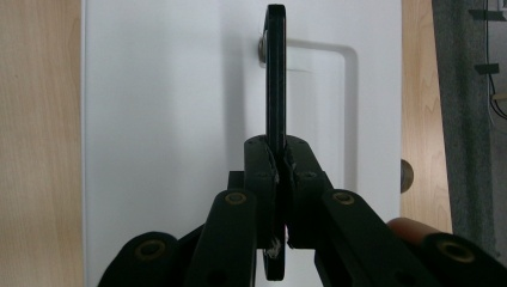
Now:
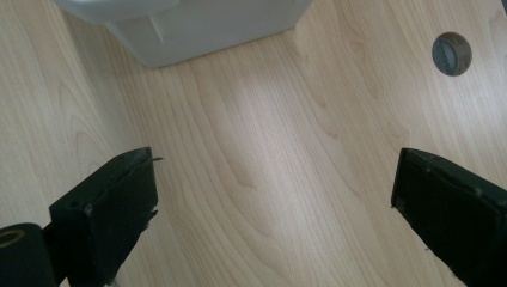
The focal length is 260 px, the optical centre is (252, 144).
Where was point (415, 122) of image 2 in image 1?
hidden
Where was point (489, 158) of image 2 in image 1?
hidden
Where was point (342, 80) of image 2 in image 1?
hidden
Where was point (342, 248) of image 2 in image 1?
out of view
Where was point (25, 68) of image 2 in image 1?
[67, 118]
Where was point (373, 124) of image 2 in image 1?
hidden
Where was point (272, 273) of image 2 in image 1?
out of view
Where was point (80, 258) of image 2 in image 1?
on the gripper
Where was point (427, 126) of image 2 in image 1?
hidden
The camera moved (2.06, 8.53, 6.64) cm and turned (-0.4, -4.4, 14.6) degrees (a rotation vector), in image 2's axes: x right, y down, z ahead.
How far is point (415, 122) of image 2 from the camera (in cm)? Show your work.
Same point in image 1: hidden, so can't triangulate
Depth by eye ≈ 27.6 cm
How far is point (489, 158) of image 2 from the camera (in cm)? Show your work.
Same point in image 1: hidden, so can't triangulate
Depth by eye ≈ 28.8 cm
